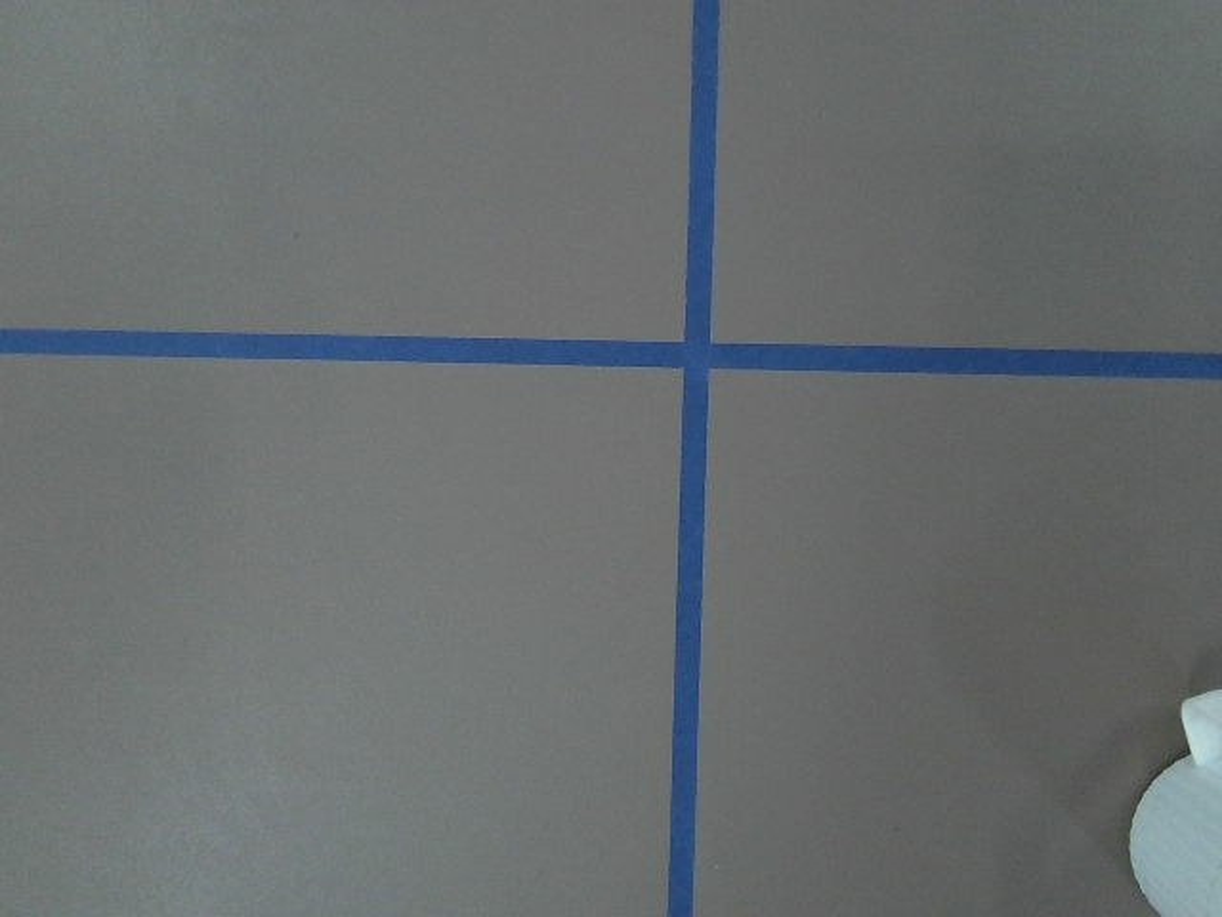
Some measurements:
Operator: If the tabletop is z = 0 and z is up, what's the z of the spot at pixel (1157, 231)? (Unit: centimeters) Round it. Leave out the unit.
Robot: 0
